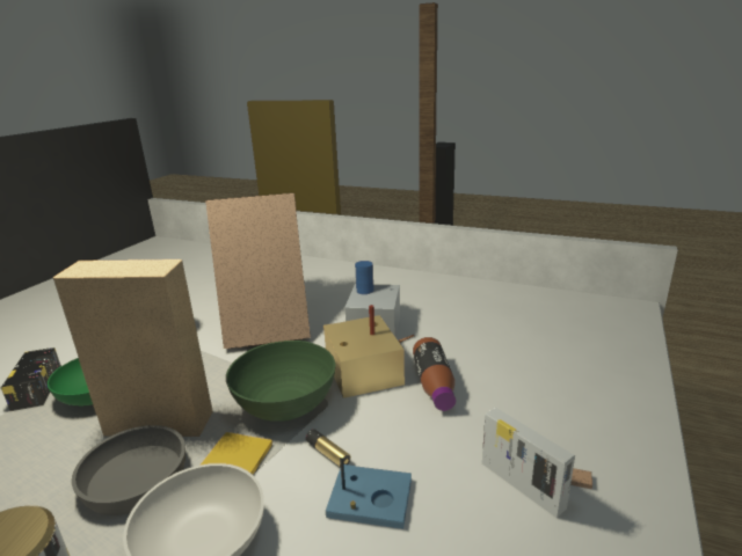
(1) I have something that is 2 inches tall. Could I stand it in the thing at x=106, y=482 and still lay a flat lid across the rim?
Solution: nope
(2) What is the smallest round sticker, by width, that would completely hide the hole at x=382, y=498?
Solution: 1 inch
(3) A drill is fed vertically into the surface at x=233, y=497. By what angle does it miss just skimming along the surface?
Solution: 51°
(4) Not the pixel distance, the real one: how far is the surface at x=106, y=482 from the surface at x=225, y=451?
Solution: 5 inches
